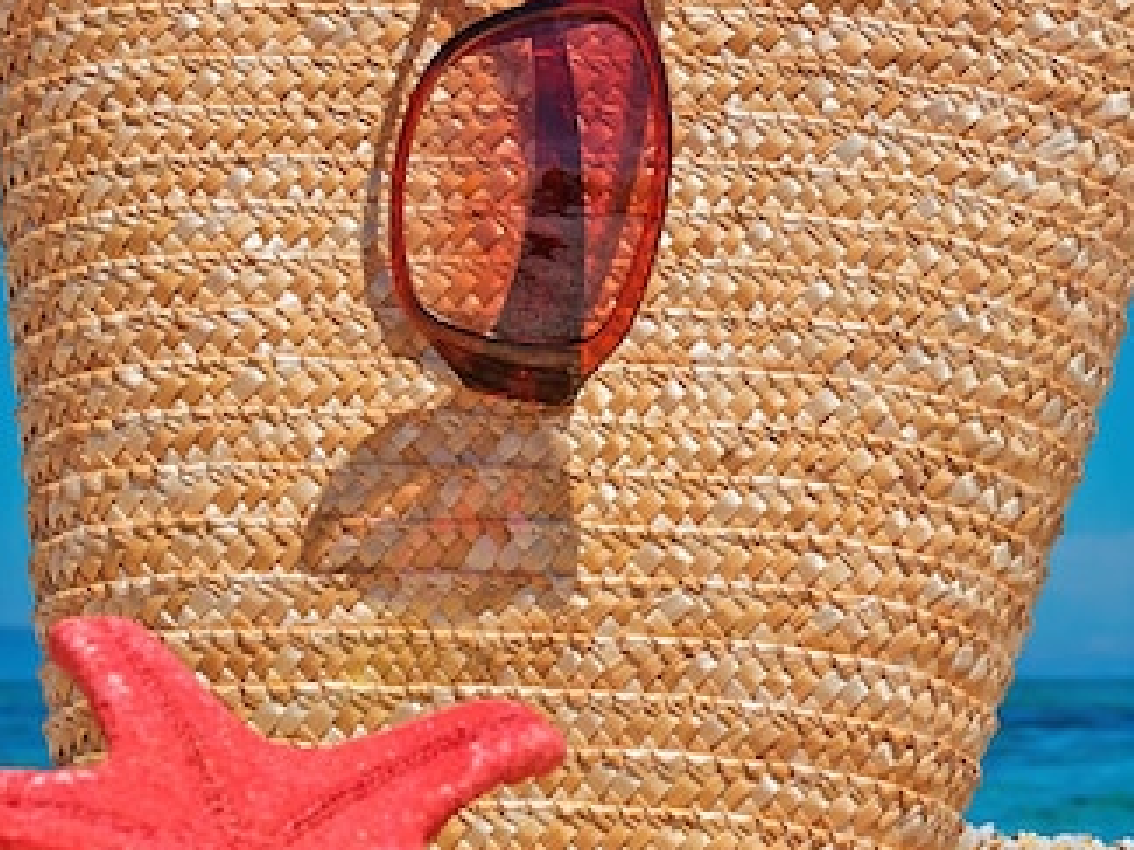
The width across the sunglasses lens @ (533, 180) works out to fifty-six millimetres.
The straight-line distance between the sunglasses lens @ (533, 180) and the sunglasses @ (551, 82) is twenty-one millimetres.
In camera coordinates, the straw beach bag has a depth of eight hundred forty-four millimetres.
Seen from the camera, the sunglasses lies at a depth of eight hundred twenty-seven millimetres.
